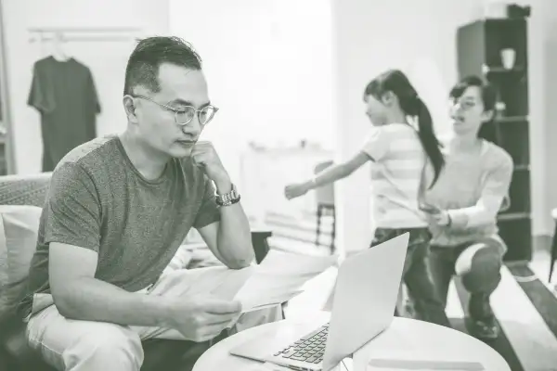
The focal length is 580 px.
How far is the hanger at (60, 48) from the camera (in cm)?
419.1
